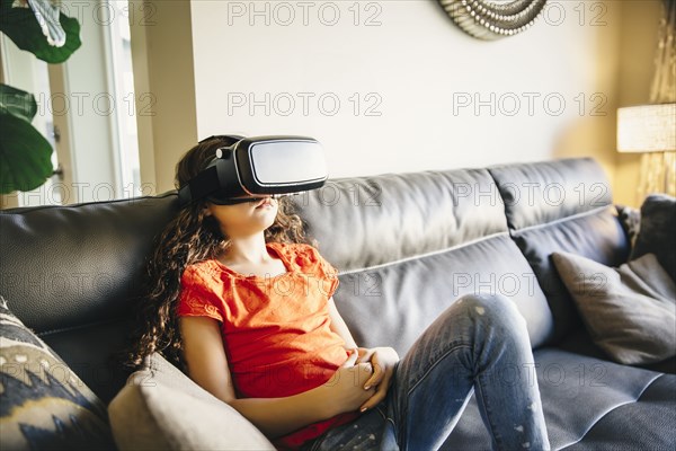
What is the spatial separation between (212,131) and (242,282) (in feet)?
1.64

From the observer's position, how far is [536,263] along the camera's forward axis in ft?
5.40

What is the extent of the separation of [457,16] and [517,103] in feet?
1.78

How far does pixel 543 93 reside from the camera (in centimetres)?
230

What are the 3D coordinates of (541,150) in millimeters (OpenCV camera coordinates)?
(907, -334, 2336)

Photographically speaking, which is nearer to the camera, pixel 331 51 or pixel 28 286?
pixel 28 286

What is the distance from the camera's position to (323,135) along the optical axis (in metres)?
1.58

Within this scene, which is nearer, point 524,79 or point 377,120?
point 377,120

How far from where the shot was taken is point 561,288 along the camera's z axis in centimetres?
162

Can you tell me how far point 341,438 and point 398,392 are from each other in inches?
5.1

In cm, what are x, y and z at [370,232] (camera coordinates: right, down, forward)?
(8, 2, 133)

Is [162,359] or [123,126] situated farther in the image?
[123,126]

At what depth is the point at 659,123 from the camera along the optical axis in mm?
2127

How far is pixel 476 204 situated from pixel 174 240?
0.96 meters

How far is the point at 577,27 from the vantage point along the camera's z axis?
245 cm

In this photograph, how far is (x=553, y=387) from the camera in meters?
1.27

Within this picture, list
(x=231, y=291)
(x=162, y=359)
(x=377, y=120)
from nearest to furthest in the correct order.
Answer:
(x=162, y=359) → (x=231, y=291) → (x=377, y=120)

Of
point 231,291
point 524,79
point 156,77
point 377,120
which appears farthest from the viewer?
point 524,79

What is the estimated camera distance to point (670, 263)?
1.62 m

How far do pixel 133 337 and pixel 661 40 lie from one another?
8.77 feet

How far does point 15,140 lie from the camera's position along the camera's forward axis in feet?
3.41

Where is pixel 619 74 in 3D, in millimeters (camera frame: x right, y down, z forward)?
(1470, -787, 2740)

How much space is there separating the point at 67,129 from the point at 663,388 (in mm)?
2000
